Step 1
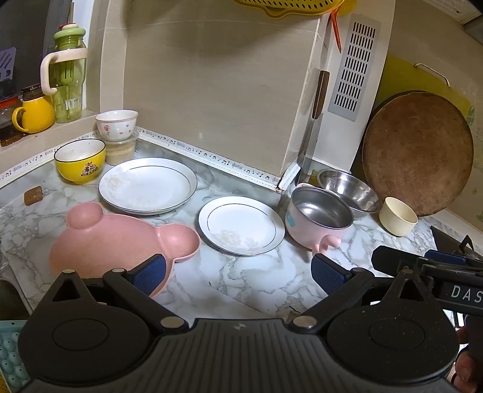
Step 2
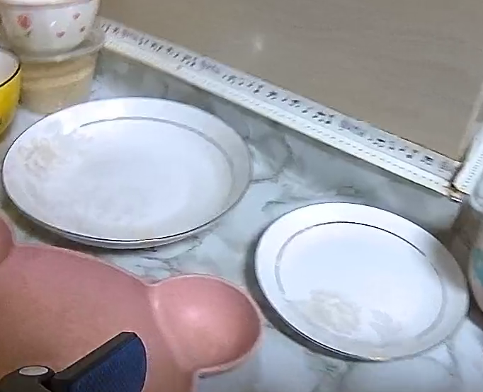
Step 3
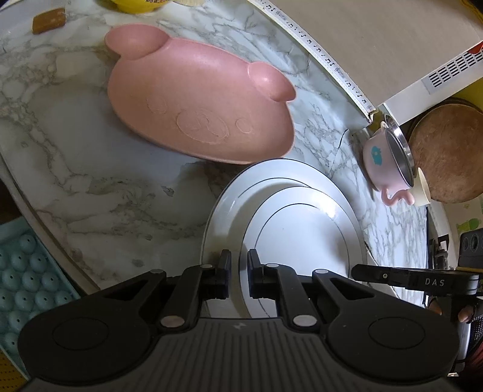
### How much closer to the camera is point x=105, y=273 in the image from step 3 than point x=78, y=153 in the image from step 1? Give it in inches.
12.4 in

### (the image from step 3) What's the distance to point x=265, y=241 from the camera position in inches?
7.0 in

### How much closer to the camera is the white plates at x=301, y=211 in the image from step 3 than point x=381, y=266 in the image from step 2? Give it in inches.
7.5 in

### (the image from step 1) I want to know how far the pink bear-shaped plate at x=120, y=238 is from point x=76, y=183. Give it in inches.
8.8 in

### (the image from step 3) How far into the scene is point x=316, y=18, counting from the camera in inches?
11.1 in

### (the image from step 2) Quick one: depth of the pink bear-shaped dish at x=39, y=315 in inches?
12.6 in

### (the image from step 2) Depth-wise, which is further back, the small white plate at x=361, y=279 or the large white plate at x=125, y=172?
the large white plate

